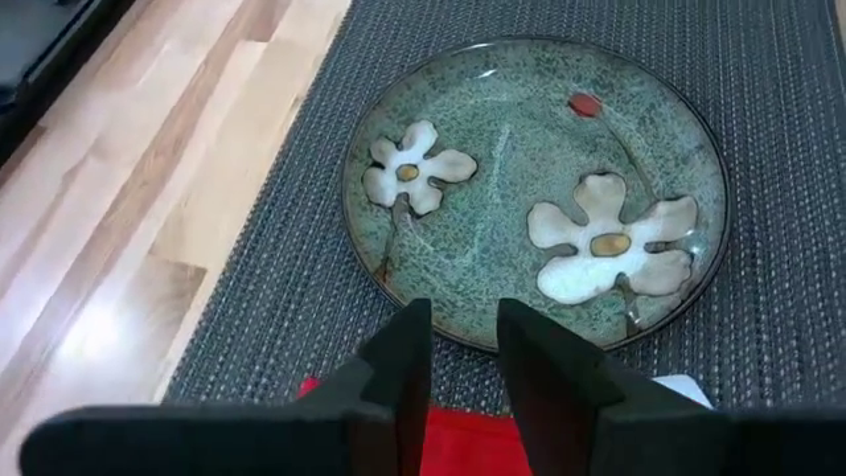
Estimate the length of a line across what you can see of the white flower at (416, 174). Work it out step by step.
True size: about 3.3 cm
Edge pixels: (381, 139), (441, 199)
Size in the image = sqrt((441 - 381)^2 + (199 - 139)^2) = 85 px
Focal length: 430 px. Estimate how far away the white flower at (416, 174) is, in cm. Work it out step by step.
Depth = focal length * true size / size in the image = 430 * 3.3 / 85 = 16.7 cm
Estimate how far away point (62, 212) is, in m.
0.276
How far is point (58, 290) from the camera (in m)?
0.251
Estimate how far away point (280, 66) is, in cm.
31.6
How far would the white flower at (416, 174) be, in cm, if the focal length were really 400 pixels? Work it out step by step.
Depth = focal length * true size / size in the image = 400 * 3.3 / 85 = 15.5 cm
